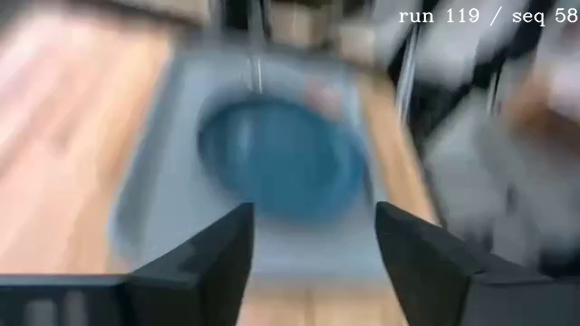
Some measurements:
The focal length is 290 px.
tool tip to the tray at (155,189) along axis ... 0.25 m.
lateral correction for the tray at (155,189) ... Left.
